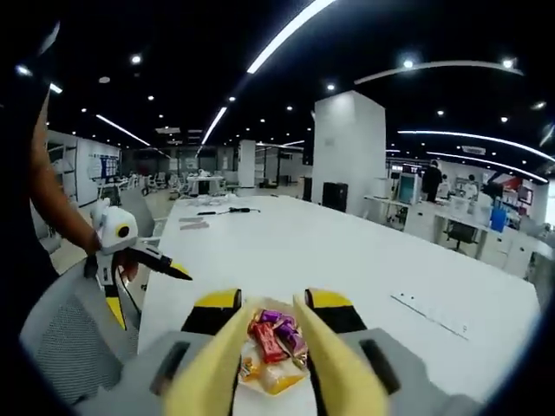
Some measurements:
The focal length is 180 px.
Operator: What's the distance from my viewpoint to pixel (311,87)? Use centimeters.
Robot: 290.2 centimeters
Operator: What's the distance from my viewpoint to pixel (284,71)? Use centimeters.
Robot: 243.1 centimeters
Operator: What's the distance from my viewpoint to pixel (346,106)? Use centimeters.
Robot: 258.6 centimeters
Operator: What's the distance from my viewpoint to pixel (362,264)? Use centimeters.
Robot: 55.2 centimeters
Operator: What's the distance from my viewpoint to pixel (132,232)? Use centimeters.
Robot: 23.5 centimeters
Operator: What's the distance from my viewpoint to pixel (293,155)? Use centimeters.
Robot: 535.6 centimeters
